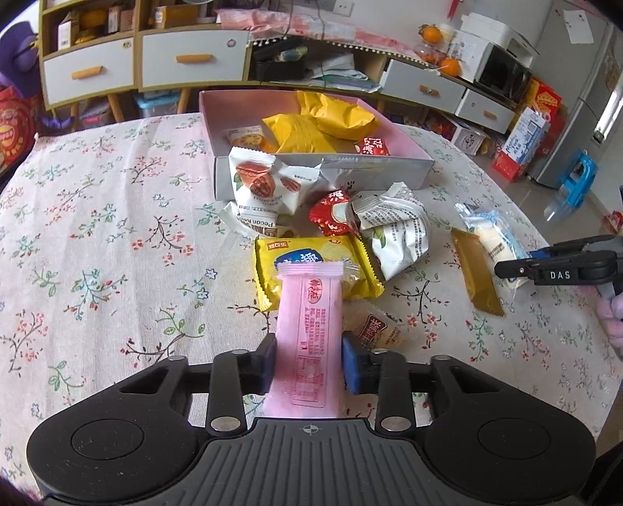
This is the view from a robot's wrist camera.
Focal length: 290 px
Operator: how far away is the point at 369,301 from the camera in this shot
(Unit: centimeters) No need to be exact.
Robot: 21
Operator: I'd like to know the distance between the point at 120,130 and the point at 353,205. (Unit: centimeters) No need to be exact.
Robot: 36
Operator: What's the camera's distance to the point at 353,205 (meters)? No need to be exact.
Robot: 0.21
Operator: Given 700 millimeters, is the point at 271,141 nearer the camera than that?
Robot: yep
